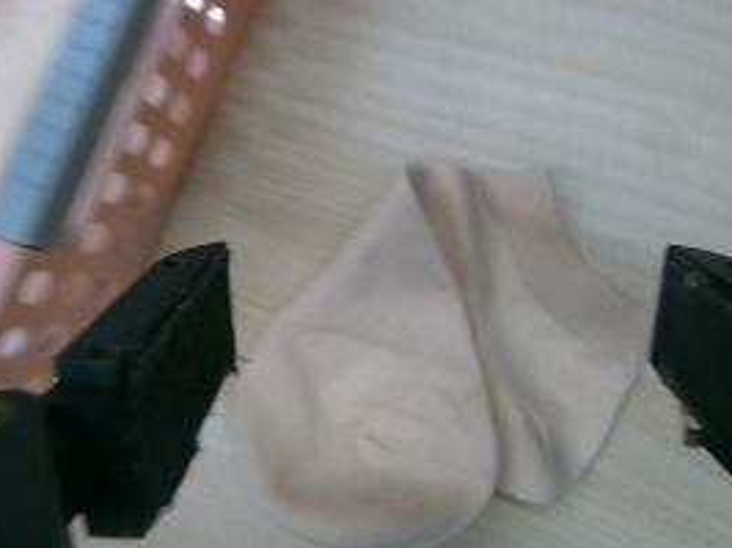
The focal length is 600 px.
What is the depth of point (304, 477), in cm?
18.7
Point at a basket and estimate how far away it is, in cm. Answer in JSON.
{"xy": [23, 279], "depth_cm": 12.5}
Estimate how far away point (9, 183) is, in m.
0.119
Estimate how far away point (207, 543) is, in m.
0.188
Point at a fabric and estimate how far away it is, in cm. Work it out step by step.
Pixel: (427, 389)
Opposite edges: (304, 536), (569, 238)
Apparent span = sqrt((569 - 304)^2 + (536 - 238)^2) = 399 px
True span ≈ 12.3 cm
Depth = focal length * true span / apparent span = 600 * 12.3 / 399 = 18.5 cm
